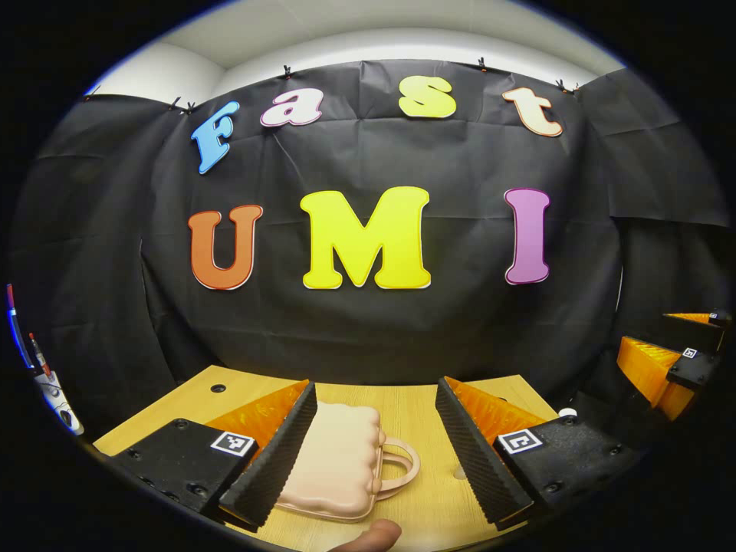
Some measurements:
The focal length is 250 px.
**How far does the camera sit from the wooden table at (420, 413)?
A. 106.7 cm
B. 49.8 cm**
B

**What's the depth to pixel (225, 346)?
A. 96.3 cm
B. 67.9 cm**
B

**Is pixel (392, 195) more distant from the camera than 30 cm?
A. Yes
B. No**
A

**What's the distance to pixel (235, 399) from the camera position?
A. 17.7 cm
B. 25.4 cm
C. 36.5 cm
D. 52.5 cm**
D

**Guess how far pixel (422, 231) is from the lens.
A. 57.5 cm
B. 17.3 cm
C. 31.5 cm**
A

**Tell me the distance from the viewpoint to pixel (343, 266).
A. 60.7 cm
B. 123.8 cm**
A

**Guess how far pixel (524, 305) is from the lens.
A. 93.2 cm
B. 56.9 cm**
B

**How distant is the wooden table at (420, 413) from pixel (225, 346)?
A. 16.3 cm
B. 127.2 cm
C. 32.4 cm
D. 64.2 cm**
D

